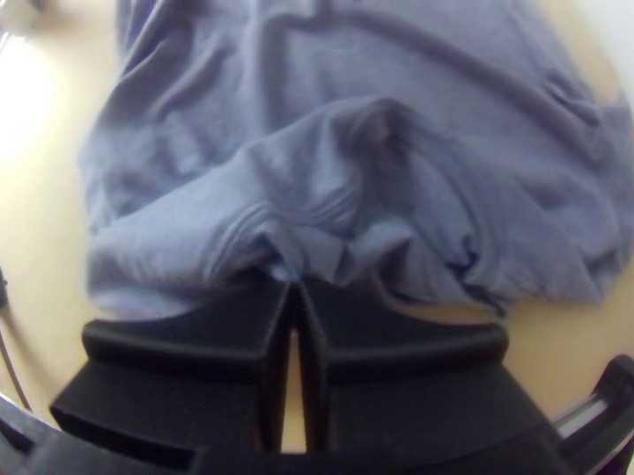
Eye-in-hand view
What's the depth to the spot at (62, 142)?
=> roughly 17.0 cm
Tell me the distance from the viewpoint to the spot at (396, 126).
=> roughly 16.0 cm
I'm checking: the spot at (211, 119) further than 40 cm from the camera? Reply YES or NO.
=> NO
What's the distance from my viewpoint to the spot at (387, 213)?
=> roughly 15.6 cm
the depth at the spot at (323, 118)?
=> roughly 15.2 cm
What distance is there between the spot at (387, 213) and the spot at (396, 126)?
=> roughly 5.1 cm
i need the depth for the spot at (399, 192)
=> roughly 15.8 cm
